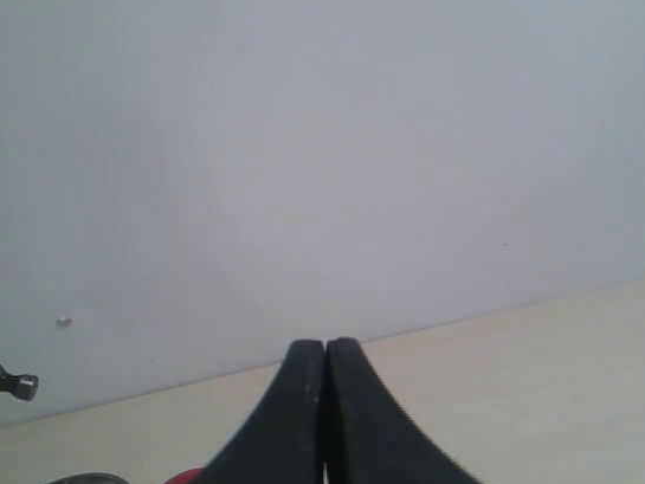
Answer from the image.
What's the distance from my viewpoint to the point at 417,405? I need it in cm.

~54.3 centimetres.

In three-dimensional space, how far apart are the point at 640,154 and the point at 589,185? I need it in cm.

~5.3 centimetres.

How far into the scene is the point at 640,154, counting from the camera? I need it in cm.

~56.8 centimetres.

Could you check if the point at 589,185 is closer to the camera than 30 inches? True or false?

True.

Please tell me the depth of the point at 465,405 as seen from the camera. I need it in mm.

~525 millimetres.

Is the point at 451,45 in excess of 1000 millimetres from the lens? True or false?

False.

